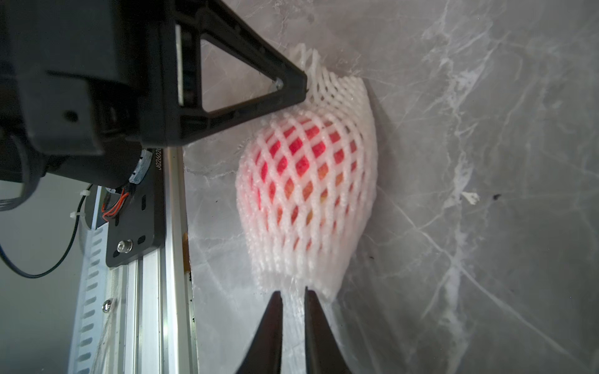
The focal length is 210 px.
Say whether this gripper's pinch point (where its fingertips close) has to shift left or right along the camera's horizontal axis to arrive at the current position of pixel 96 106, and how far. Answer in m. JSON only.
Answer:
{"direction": "left", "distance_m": 0.056}

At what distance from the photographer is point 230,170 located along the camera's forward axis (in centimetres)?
18.7

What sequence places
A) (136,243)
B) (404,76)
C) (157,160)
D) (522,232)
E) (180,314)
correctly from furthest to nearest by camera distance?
1. (157,160)
2. (136,243)
3. (180,314)
4. (404,76)
5. (522,232)

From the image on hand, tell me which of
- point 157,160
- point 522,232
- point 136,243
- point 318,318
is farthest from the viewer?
point 157,160

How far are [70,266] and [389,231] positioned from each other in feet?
1.119

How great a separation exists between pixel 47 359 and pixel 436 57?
42.8 centimetres

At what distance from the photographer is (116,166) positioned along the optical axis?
20.7 cm

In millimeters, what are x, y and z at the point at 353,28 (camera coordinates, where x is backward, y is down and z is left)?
(-178, -122, -52)

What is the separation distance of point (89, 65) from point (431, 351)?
0.167m

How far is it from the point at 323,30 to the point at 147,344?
0.293 meters

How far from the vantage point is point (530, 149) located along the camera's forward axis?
0.109 m

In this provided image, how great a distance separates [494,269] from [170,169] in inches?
10.39

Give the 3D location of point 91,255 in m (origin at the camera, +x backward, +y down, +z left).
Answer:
(-0.232, 0.076, 0.223)

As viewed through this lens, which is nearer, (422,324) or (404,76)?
(422,324)

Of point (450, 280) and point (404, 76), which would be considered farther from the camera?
point (404, 76)

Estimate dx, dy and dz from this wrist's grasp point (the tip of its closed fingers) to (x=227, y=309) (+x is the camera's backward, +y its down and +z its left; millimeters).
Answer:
(-54, 34, 47)

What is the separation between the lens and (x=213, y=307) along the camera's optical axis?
6.08 inches

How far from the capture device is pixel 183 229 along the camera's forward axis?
0.639 ft

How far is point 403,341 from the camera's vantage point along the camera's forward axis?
0.350 ft

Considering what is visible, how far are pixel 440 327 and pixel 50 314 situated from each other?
0.368 m

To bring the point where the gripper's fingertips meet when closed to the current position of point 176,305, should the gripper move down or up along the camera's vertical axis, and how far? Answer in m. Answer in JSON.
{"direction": "down", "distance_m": 0.043}

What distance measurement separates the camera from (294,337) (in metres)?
0.127

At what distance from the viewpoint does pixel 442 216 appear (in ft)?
0.379

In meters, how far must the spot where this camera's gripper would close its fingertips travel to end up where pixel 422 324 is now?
0.067

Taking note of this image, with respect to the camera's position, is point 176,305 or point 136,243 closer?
point 176,305

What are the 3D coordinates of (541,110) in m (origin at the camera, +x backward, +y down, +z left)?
(-0.111, -0.035, -0.132)

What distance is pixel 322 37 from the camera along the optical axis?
18.9 cm
